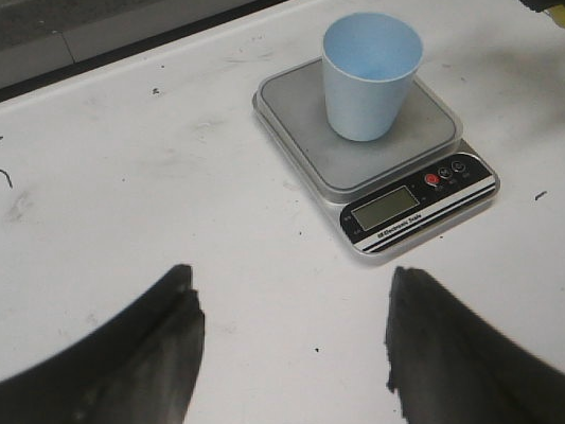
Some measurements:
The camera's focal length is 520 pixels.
<question>Estimate the distance from the camera to the surface at (482, 236). Tell me briefly.</question>
<answer>428 millimeters, roughly.</answer>
<question>depth check: the surface at (456, 83) vs the surface at (498, 200), which is farther
Answer in a sentence.</question>
<answer>The surface at (456, 83) is further away.</answer>
<question>is the surface at (131, 354) more distant from the lens than the surface at (91, 35)</question>
<answer>no</answer>
<question>does the surface at (152, 52) exceed 220 millimeters in distance from the camera</question>
<answer>yes</answer>
<question>What's the camera depth reading for the surface at (103, 408)? Tell me briefly.</question>
<answer>73 millimeters.</answer>
<question>What distance is there between the surface at (498, 200) and the surface at (482, 236)? Tell me briefly.</question>
<answer>Somewhere around 42 millimeters.</answer>
<question>need distance the surface at (103, 408) to the surface at (91, 35)
Tell me briefly.</question>
<answer>Around 506 millimeters.</answer>
